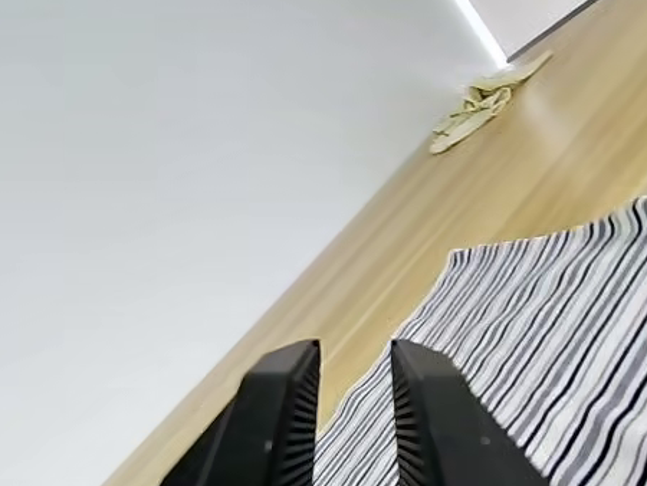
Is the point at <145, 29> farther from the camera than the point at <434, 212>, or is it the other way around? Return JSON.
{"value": "point at <145, 29>"}

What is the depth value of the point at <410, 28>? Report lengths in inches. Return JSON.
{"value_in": 39.5}

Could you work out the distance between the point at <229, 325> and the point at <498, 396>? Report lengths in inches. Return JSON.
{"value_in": 24.7}

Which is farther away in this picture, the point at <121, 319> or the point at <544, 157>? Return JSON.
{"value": "point at <121, 319>"}

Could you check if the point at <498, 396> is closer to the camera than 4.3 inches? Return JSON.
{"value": false}

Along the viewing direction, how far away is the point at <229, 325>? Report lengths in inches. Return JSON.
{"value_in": 31.6}

